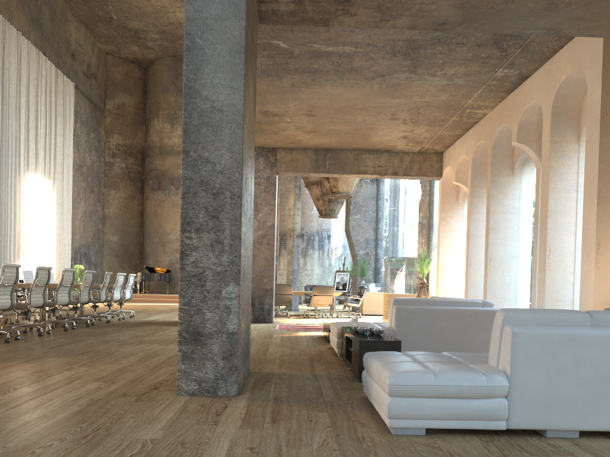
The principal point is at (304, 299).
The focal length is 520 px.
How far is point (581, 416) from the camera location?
294 centimetres

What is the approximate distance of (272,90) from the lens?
811 cm

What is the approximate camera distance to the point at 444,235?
11642mm

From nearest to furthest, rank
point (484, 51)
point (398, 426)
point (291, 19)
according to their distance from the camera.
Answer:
point (398, 426) < point (291, 19) < point (484, 51)

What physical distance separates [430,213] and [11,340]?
773 inches

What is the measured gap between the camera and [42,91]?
18209 millimetres

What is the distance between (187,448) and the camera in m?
2.58

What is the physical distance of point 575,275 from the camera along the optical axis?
22.2 feet

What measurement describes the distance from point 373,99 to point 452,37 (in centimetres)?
222

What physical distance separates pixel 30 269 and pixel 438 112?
14642mm

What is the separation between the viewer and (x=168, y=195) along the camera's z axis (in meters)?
24.8

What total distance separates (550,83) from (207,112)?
5090 mm

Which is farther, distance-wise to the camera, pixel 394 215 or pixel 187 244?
pixel 394 215

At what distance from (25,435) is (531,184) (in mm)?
32203

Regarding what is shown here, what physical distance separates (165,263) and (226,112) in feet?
72.1

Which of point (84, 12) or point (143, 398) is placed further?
point (84, 12)

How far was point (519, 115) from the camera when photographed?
25.2 ft

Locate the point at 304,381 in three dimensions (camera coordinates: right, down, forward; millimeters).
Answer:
(-8, 710, 4535)

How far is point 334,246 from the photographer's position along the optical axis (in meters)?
25.4

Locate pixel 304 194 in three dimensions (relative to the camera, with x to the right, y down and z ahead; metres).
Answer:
(-0.04, -4.96, 24.85)

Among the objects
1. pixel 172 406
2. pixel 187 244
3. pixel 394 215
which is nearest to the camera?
pixel 172 406

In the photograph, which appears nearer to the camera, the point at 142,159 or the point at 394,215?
the point at 142,159

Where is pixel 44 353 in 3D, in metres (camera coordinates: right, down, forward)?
(-2.90, 0.61, 5.82)
